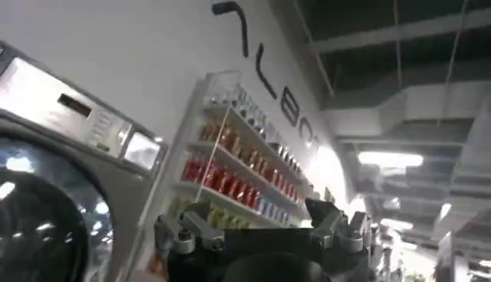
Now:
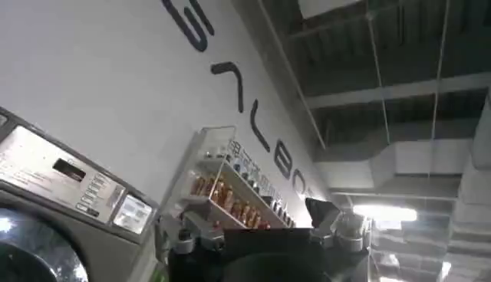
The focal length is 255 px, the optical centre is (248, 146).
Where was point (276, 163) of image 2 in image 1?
[283, 110]
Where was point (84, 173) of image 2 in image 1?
[89, 109]
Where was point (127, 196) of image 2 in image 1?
[135, 133]
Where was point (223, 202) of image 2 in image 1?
[231, 147]
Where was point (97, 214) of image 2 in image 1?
[107, 149]
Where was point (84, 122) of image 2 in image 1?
[85, 68]
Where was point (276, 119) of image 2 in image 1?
[283, 64]
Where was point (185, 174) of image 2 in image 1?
[191, 120]
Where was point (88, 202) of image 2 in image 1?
[97, 137]
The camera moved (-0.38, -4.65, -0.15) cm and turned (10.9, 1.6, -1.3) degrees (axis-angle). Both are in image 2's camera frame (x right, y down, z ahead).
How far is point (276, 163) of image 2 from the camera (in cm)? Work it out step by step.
In image 1: (283, 110)
Lens distortion: small
Corrected for the turn = (283, 110) rotated by (-10.9, -1.6, 1.3) degrees = (276, 160)
Disparity in y = 160 - 163 = -3 px, too small to triangulate
Depth ~ 362.8 cm
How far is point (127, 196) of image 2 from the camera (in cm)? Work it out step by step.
In image 1: (135, 133)
Lens distortion: small
Corrected for the turn = (135, 133) rotated by (-10.9, -1.6, 1.3) degrees = (125, 179)
Disparity in y = 179 - 196 = -17 px
Pixels from centre = 179 - 146 = 33 px
Depth = (focal length * move down - pixels from centre * move ahead) / disparity = (255 * (-4.65) - 33 * (-0.15)) / (-17) = (-1185.75 - (-4.95)) / (-17) = -1180.8 / (-17) = 69.5 cm
